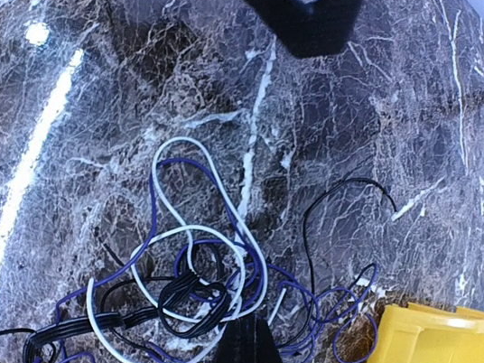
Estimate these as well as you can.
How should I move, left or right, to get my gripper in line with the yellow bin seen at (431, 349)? right
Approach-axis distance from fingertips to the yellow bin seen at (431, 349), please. 7.2 centimetres
